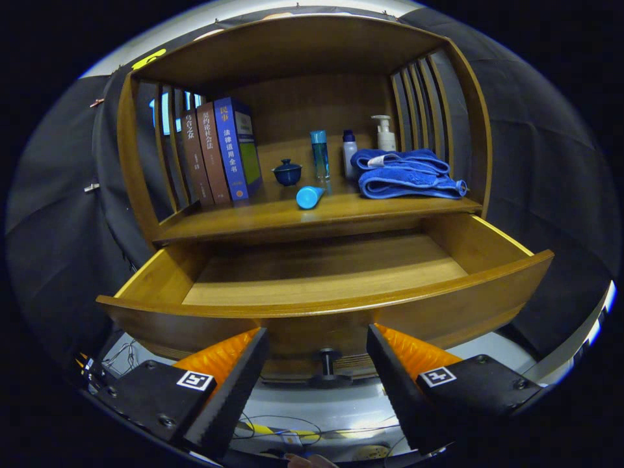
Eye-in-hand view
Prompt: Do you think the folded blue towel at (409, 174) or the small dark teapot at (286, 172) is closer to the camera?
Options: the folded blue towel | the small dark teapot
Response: the folded blue towel

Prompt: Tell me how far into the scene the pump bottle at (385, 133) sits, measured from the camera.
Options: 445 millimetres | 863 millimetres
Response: 445 millimetres

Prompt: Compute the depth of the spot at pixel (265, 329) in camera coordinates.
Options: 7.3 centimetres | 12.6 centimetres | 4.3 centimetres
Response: 12.6 centimetres

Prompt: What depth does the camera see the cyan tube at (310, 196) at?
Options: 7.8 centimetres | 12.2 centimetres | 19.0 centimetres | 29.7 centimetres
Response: 29.7 centimetres

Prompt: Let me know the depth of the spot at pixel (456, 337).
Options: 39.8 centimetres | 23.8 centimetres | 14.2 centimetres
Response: 14.2 centimetres

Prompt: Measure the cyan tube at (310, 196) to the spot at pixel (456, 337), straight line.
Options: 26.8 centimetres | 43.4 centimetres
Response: 26.8 centimetres

